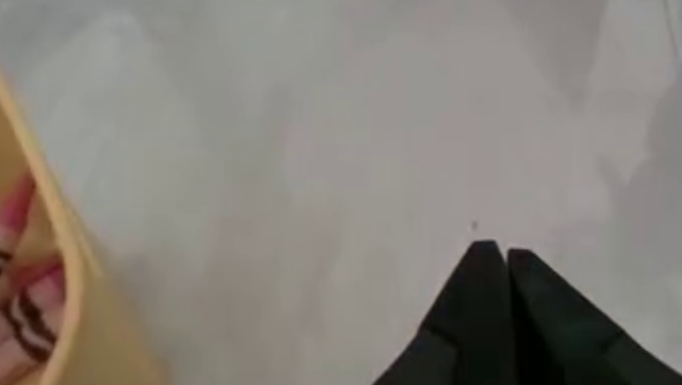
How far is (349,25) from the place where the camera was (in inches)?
13.30

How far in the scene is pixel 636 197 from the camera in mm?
237

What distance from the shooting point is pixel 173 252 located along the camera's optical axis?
0.873 ft

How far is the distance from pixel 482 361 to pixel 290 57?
28.0 cm

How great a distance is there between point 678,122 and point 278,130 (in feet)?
0.573

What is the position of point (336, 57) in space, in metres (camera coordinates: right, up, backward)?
(-0.001, 0.067, -0.323)

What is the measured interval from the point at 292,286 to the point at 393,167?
0.214 feet

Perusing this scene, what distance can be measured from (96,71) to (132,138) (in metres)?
0.059

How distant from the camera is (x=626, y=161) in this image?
24.9cm

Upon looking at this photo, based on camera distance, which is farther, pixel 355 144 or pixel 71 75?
pixel 71 75

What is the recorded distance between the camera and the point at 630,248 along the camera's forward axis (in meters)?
0.224

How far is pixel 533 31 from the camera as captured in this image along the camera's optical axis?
0.309 m

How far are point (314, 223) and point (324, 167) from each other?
29mm

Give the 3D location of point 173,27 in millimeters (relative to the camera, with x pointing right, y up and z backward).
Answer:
(-88, 88, -362)

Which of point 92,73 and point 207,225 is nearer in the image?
point 207,225

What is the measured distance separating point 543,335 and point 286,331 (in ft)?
0.549

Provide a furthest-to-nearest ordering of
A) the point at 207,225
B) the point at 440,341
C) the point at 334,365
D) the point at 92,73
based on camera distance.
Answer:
the point at 92,73, the point at 207,225, the point at 334,365, the point at 440,341

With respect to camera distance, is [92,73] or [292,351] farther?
[92,73]

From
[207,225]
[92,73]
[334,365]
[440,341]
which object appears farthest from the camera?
[92,73]

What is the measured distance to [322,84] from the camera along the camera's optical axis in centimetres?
31.2

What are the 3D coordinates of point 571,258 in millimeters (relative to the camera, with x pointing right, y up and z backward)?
(83, -24, -226)

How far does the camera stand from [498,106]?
11.11 inches

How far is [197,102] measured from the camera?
320mm
